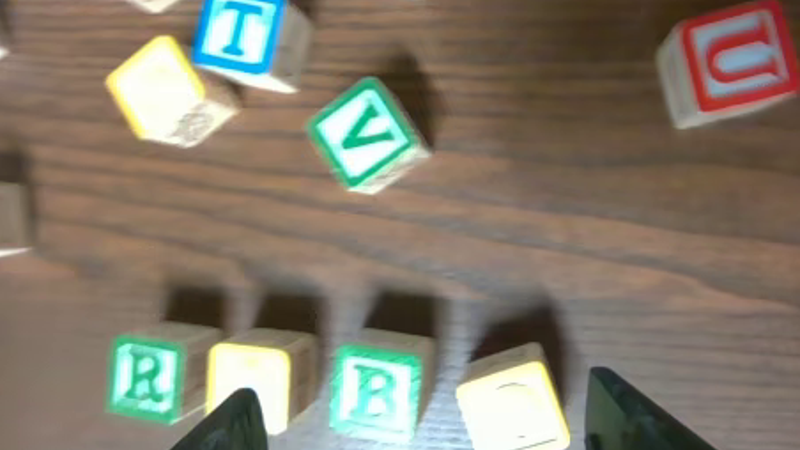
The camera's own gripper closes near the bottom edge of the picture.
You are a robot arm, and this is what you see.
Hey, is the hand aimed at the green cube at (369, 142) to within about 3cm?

Yes.

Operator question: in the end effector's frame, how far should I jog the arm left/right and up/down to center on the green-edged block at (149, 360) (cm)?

left: 9.8 and down: 6.7

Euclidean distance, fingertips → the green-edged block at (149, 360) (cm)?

15.6

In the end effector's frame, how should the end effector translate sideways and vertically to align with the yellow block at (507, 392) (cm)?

right: 3.2 and down: 5.8

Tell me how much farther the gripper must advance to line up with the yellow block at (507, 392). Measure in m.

0.076

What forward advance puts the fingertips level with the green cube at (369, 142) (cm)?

11.9

